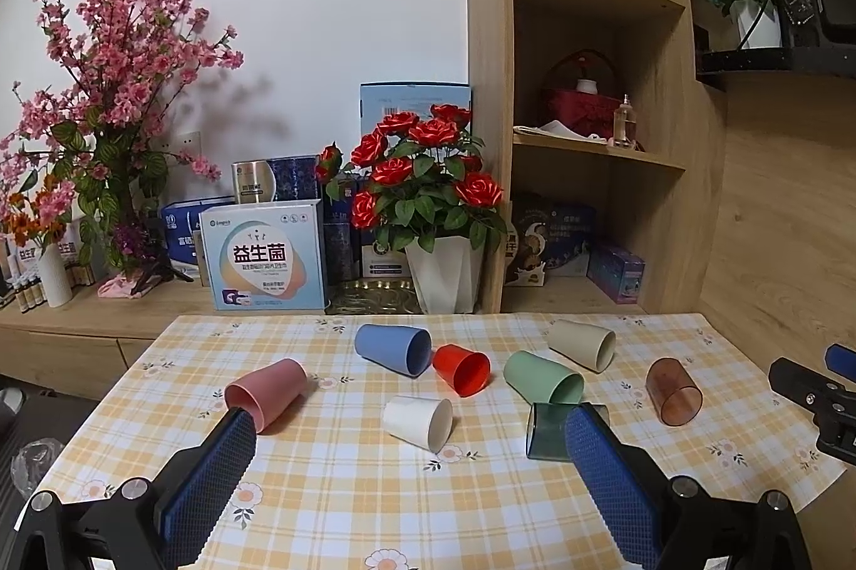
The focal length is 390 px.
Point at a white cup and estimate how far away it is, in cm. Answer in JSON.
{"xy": [422, 422], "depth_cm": 40.8}
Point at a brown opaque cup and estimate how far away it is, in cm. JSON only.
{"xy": [677, 399], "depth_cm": 44.2}
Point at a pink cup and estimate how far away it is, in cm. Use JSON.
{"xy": [266, 390], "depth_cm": 44.6}
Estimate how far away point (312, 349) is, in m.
0.644
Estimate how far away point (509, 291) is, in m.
0.933
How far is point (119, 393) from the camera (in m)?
0.485
